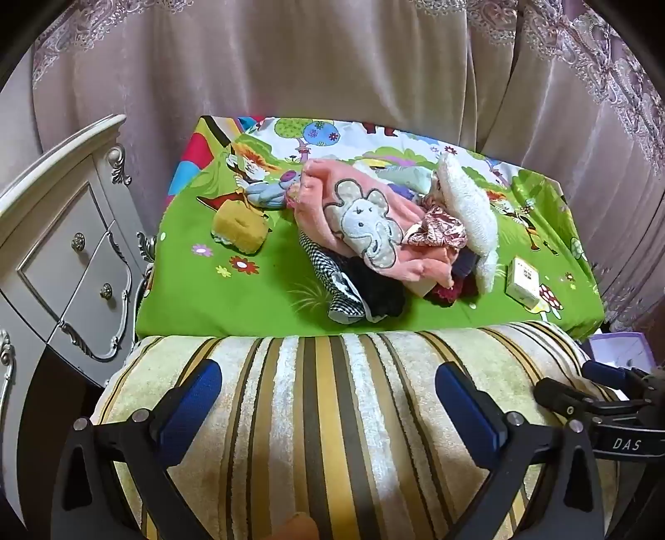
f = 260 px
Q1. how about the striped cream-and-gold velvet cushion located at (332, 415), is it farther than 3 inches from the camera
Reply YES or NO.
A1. YES

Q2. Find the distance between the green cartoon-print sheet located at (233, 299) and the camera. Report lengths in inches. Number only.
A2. 9.5

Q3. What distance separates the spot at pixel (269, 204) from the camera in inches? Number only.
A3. 14.6

